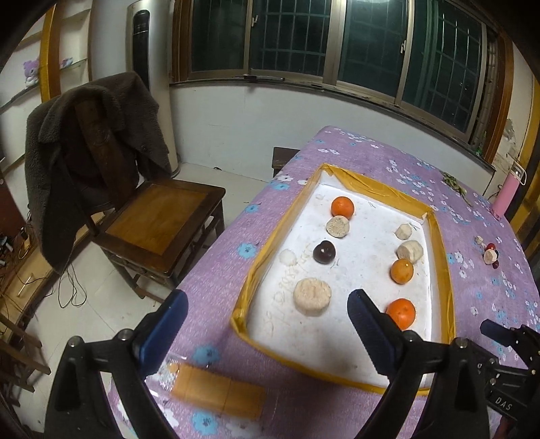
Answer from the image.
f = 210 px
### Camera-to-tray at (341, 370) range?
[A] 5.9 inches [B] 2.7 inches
[A]

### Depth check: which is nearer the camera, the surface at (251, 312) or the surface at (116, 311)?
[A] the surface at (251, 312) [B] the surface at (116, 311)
[A]

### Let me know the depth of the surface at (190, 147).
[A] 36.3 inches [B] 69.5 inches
[B]

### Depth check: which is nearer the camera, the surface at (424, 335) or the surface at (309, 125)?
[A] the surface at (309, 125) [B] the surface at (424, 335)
[B]

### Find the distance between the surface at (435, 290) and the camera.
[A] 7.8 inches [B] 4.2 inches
[A]

